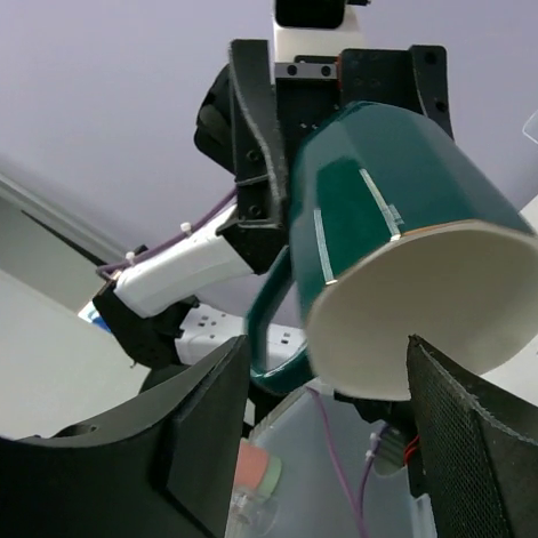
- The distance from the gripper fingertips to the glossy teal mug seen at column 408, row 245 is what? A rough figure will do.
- Something like 5 cm.
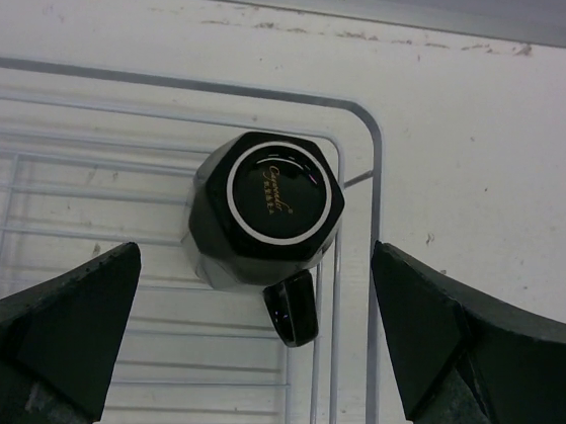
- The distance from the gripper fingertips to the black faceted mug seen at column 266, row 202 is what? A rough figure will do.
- Something like 3 cm.
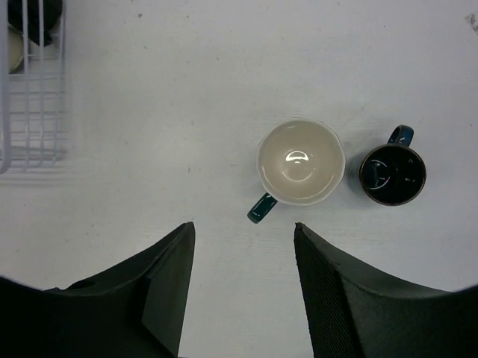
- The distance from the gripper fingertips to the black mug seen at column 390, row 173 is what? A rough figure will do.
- Something like 27 cm.
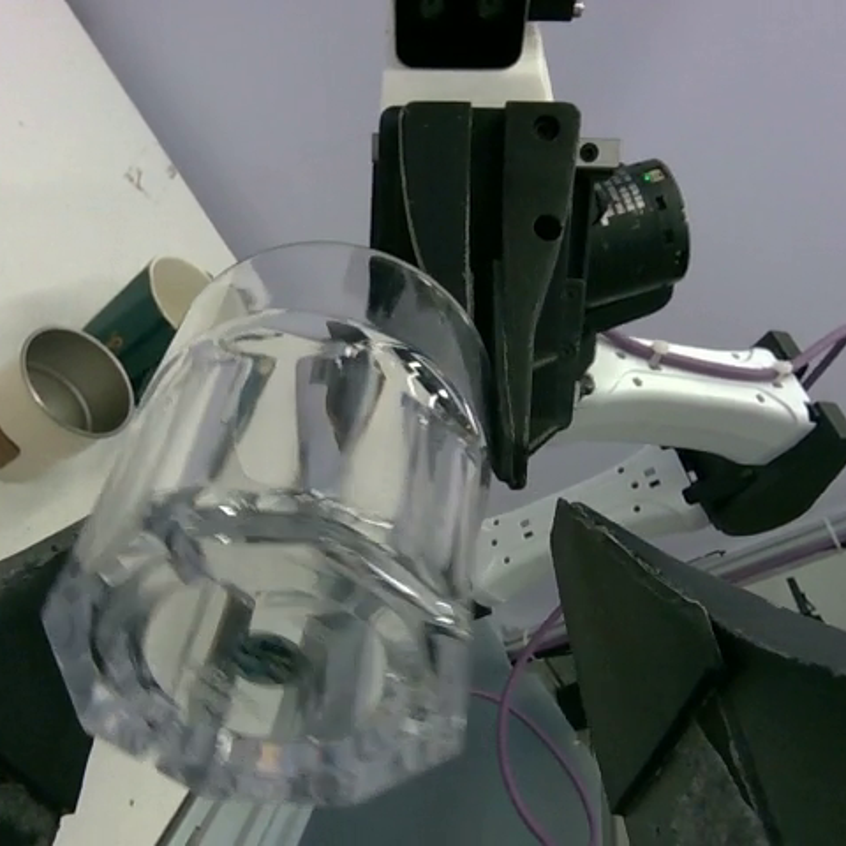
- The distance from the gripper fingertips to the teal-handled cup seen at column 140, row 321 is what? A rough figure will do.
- Something like 38 cm.
